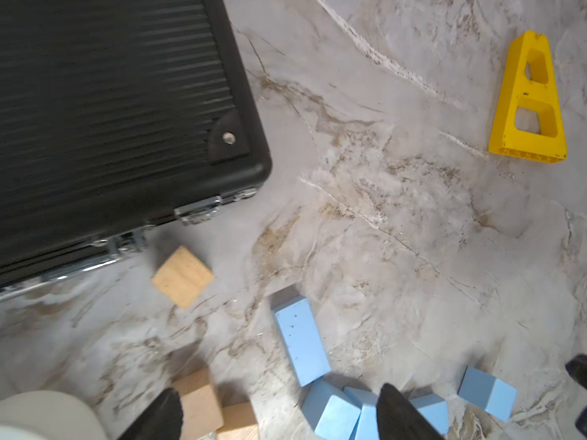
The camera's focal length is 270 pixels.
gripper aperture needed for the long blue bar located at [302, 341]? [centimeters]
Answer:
Close to 2.9 cm.
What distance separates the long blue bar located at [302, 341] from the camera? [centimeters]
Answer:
It's about 21.7 cm away.
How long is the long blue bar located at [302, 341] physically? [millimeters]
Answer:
Probably 63 mm.
